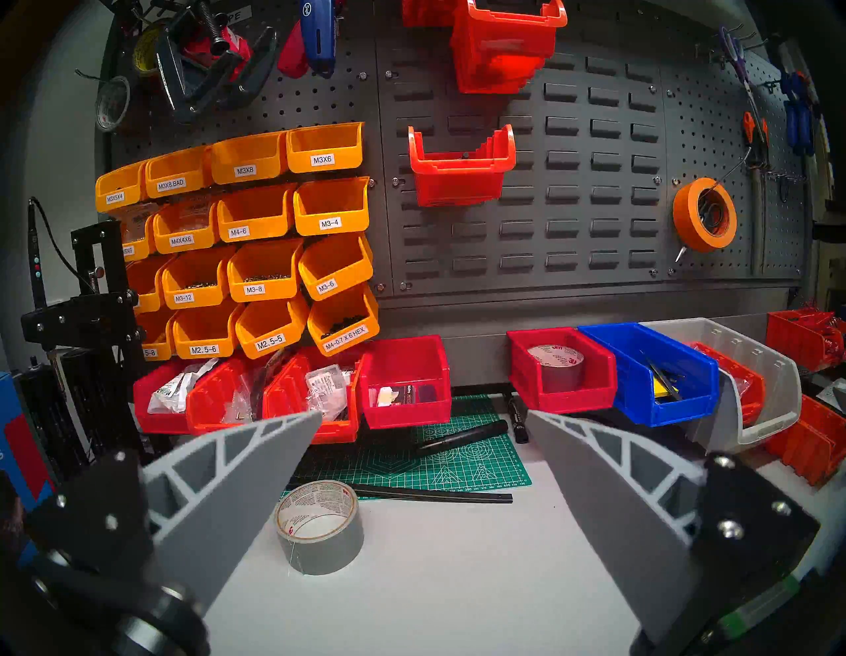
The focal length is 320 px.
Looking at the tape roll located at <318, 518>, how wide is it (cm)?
8.1 centimeters.
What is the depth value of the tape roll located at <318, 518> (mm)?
348 millimeters.
